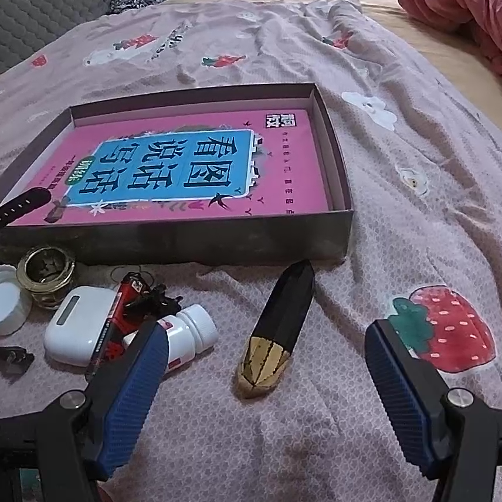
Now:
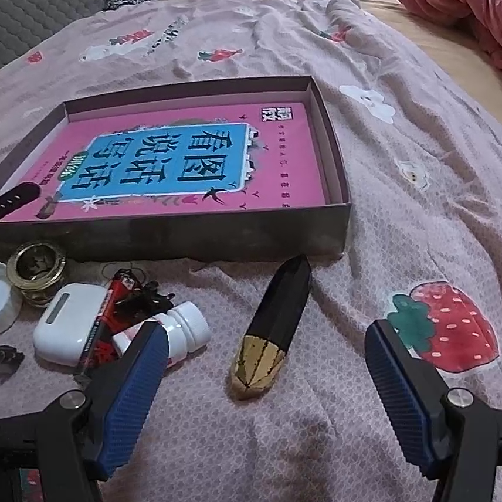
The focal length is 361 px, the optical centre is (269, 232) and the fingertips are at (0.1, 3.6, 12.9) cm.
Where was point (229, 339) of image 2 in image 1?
[236, 340]
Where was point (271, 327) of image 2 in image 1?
[276, 329]
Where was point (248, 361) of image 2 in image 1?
[255, 361]
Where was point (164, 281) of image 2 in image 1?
[172, 284]
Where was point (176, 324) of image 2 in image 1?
[185, 326]
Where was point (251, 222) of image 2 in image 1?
[257, 227]
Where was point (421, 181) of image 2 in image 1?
[422, 187]
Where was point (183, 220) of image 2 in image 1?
[190, 225]
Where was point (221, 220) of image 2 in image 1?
[228, 226]
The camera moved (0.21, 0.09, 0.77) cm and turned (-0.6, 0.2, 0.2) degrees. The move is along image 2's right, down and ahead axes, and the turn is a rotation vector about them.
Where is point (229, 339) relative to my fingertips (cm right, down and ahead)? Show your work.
Same point in image 1: (236, 340)
Lens distortion: small
Corrected for the turn = (236, 340) rotated by (0.6, -0.2, -0.2) degrees = (235, 336)
Parallax in x = 235 - 229 = 6 px, too small to triangulate
Estimated depth ≈ 18.9 cm
Right of the camera ≈ -2.2 cm
Down from the camera ≈ 5.8 cm
From the fingertips = (right, down, depth) - fingertips = (-2.2, 5.8, 18.9) - (0.1, 3.6, 12.9) = (-2.3, 2.2, 6.0) cm
Between the fingers? no
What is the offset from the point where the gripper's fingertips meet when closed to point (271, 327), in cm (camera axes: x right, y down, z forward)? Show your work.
Same point in image 1: (276, 329)
Lens distortion: small
Corrected for the turn = (276, 329) rotated by (0.6, -0.2, -0.2) degrees = (275, 325)
Parallax in x = 275 - 271 = 4 px, too small to triangulate
Estimated depth ≈ 17.5 cm
Right of the camera = (x - centre x) · depth / focal length = (271 - 269) · 17.5 / 361 = 0.1 cm
Down from the camera = (y - centre y) · depth / focal length = (327 - 232) · 17.5 / 361 = 4.6 cm
From the fingertips = (right, down, depth) - fingertips = (0.1, 4.6, 17.5) - (0.1, 3.6, 12.9) = (0.0, 1.0, 4.6) cm
Between the fingers? no
